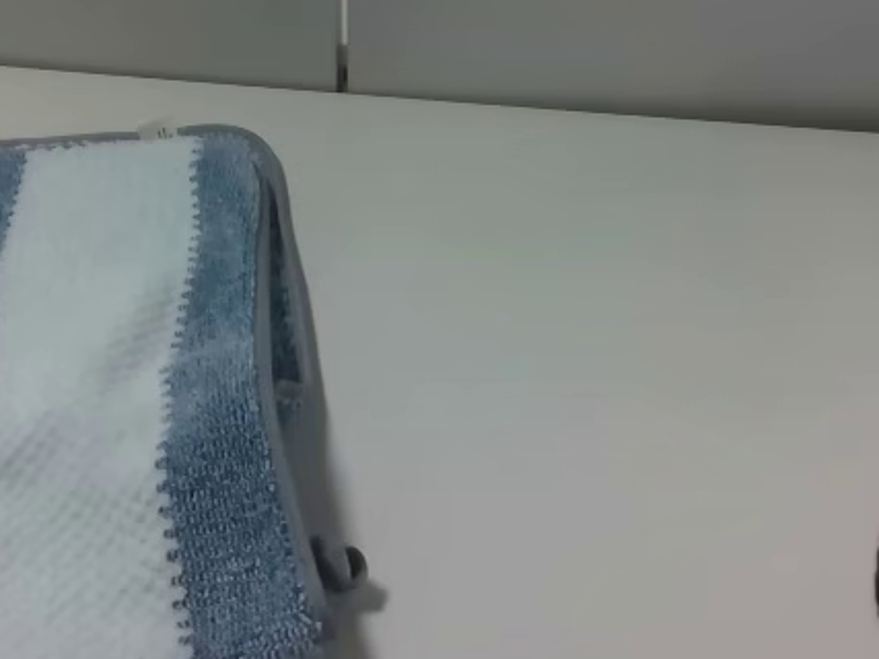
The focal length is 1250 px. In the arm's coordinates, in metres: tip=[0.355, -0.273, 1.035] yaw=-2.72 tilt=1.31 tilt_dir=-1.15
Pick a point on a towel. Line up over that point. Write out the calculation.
Towel: at (73, 316)
Where the gripper would land: below the image
Error right in the image ≈ -0.118 m
Error up in the image ≈ 0.315 m
Image right, in the arm's axes = (cos(yaw), sin(yaw)) = (cos(-2.72), sin(-2.72)) = (-0.912, -0.409)
Image up, in the arm's axes = (-sin(yaw), cos(yaw)) = (0.409, -0.912)
Move = error right × image right + error up × image up = -0.118 × (-0.912, -0.409) + 0.315 × (0.409, -0.912) = (0.236, -0.239) m
Goal = tip + move = (0.355, -0.273) + (0.236, -0.239) = (0.591, -0.512) m
Length of the move = √(0.236² + (-0.239)²) = 0.336 m
Already lined up (within 0.02 m)? 0.336 ≥ 0.02, so no
